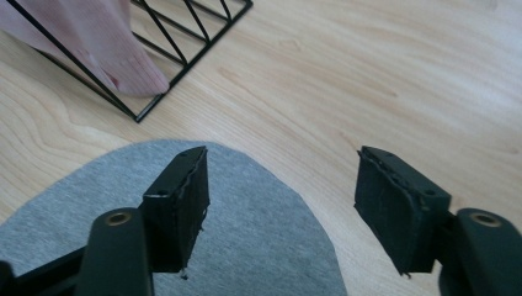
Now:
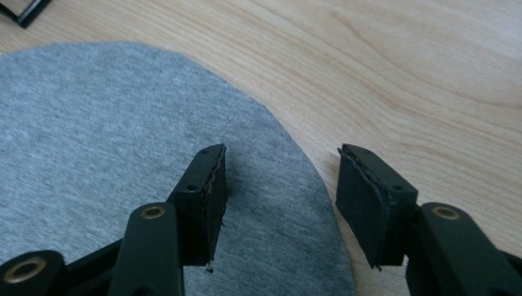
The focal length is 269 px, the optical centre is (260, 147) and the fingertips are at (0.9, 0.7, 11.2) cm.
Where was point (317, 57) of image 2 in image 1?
[329, 162]
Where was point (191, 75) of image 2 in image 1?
[253, 170]
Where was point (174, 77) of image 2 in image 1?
[243, 170]
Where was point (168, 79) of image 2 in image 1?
[239, 171]
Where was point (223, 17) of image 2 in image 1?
[271, 129]
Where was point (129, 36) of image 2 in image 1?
[209, 135]
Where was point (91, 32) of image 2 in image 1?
[182, 130]
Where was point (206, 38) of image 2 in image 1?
[259, 142]
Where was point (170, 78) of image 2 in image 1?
[240, 171]
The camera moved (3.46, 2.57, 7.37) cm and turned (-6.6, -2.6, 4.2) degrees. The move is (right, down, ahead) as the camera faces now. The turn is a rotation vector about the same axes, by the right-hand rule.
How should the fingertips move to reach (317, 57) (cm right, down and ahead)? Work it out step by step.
In image 1: (329, 162)
Lens distortion: small
Without the rotation = (329, 162) rotated by (6.6, 2.6, -4.2) degrees = (342, 125)
Shift in y = 125 - 57 = 68 px
Pixels from centre = 125 - 147 = -22 px
Depth = (focal length * move down - pixels from centre * move ahead) / shift = (269 * 2.57 - (-22) * 7.37) / 68 = (691.33 - (-162.14)) / 68 = 853.47 / 68 = 12.6 cm
Right of the camera = (x - centre x) * depth / focal length = (317 - 260) * 12.6 / 269 = 2.7 cm
Down from the camera = (y - centre y) * depth / focal length = (57 - 147) * 12.6 / 269 = -4.2 cm
From the fingertips = (right, down, depth) - fingertips = (2.7, -4.2, 12.6) - (0.9, 0.7, 11.2) = (1.8, -4.9, 1.4) cm
Between the fingers? no
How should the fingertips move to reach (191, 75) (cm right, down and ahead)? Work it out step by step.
In image 1: (253, 170)
Lens distortion: small
Without the rotation = (253, 170) rotated by (6.6, 2.6, -4.2) degrees = (266, 139)
Shift in x = 266 - 191 = 75 px
Pixels from centre = 266 - 260 = 6 px
Depth = (focal length * move right - pixels from centre * move ahead) / shift = (269 * 3.46 - 6 * 7.37) / 75 = (930.74 - 44.22) / 75 = 886.52 / 75 = 11.8 cm
Right of the camera = (x - centre x) * depth / focal length = (191 - 260) * 11.8 / 269 = -3.0 cm
Down from the camera = (y - centre y) * depth / focal length = (75 - 147) * 11.8 / 269 = -3.2 cm
From the fingertips = (right, down, depth) - fingertips = (-3.0, -3.2, 11.8) - (0.9, 0.7, 11.2) = (-3.9, -3.9, 0.6) cm
Between the fingers? no
